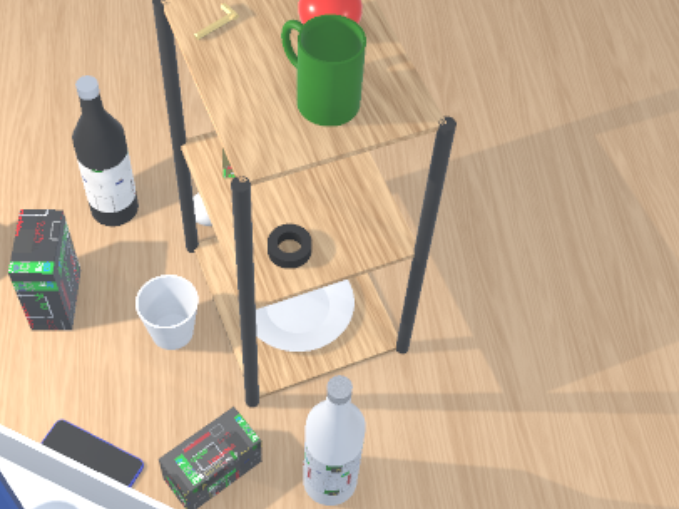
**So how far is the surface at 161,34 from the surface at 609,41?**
103 cm

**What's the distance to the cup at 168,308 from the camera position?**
162 cm

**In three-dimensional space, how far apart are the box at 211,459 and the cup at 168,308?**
28 cm

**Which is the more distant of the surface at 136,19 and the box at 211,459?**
The surface at 136,19

